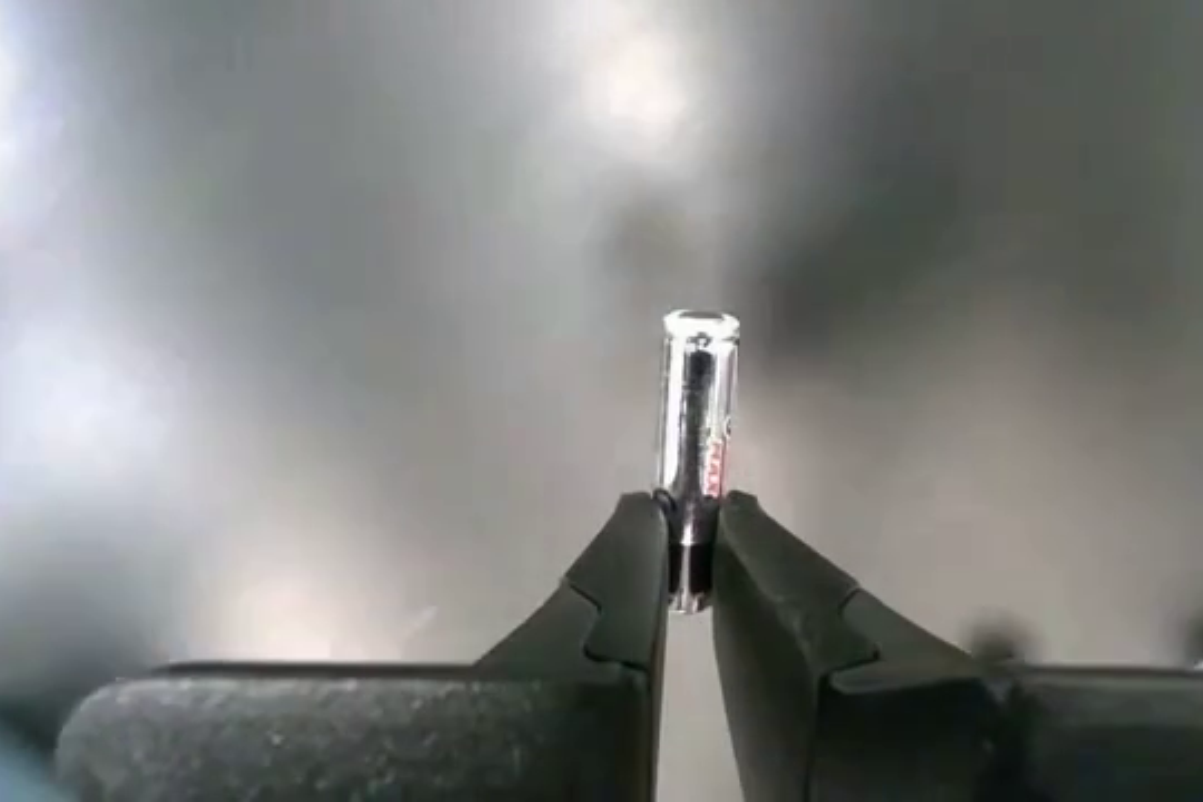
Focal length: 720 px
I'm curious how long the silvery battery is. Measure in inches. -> I make the silvery battery about 1.7in.
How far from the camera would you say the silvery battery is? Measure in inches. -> Close to 4.0in.
